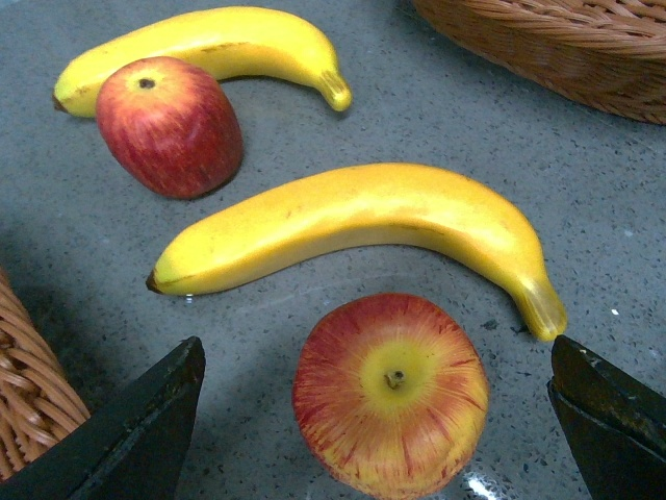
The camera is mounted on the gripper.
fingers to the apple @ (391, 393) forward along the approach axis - 11 mm
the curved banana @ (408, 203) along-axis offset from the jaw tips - 99 mm
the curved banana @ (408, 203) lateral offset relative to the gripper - Right: 26 mm
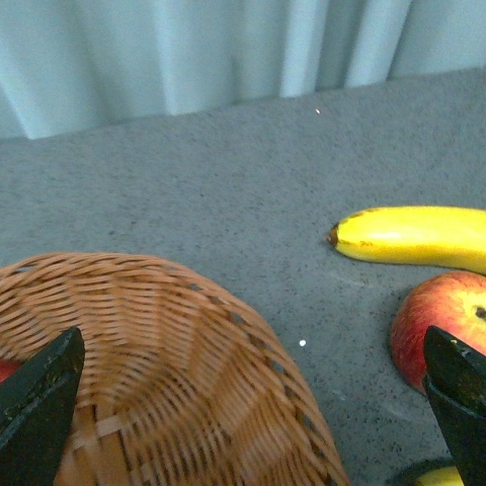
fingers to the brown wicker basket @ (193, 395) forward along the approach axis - 83 mm
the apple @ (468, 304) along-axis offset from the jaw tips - 90 mm
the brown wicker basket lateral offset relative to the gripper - Left: 18 mm
